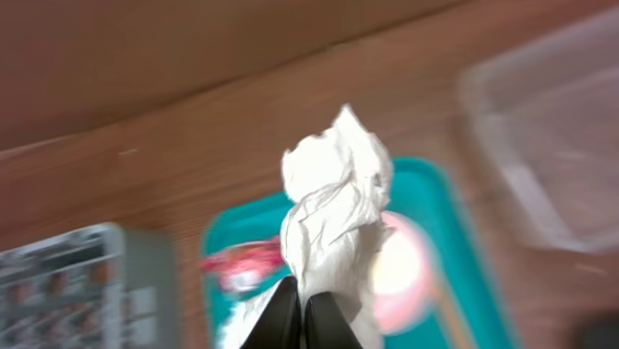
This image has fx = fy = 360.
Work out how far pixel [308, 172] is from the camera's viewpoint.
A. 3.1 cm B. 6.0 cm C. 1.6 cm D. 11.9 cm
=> D
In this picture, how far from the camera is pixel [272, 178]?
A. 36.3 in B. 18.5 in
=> B
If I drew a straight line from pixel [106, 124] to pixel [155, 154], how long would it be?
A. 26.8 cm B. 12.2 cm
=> B
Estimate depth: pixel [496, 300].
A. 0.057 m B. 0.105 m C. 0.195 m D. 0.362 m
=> D
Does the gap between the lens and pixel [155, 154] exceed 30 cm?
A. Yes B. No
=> A
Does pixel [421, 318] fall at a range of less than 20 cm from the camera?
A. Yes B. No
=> B
